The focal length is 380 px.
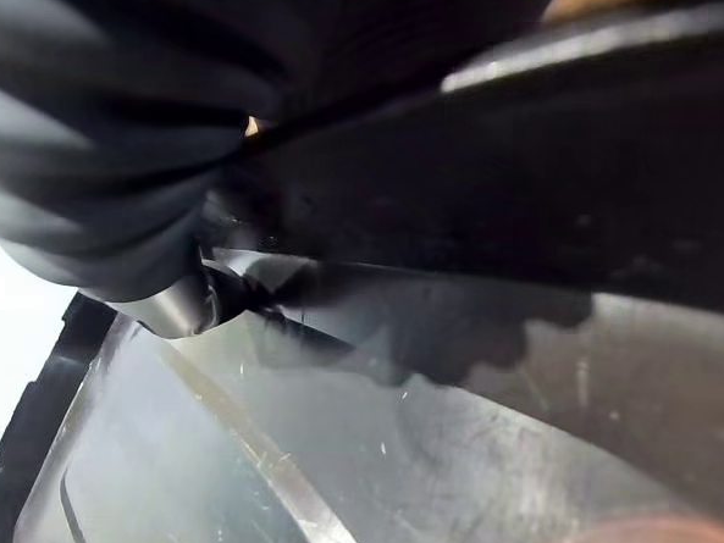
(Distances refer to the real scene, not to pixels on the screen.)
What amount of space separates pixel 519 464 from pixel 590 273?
0.121 feet

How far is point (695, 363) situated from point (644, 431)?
0.042 feet

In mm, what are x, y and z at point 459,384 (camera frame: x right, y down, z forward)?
(21, 24, 82)

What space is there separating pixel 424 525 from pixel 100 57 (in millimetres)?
92

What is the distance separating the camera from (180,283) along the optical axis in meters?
0.09

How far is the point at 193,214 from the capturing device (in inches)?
2.80

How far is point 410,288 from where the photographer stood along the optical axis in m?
0.09

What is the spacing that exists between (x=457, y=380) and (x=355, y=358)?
0.98 inches

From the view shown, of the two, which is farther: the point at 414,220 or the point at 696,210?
the point at 414,220

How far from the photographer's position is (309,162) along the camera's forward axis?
0.245ft

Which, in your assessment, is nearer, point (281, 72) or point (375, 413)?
point (281, 72)

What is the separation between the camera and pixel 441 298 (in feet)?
0.29

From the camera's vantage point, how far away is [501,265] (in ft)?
0.26

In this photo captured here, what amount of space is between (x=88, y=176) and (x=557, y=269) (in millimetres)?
77

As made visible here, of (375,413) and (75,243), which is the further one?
(375,413)

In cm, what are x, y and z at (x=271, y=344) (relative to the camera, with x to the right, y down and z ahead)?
(-2.7, 2.2, 11.2)

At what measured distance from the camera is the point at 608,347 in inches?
2.72

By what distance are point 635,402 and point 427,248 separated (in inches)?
1.78

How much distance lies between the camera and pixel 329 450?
0.299ft

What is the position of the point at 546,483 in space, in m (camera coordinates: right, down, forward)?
(0.032, 0.037, 0.067)

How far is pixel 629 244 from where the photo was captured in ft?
0.20
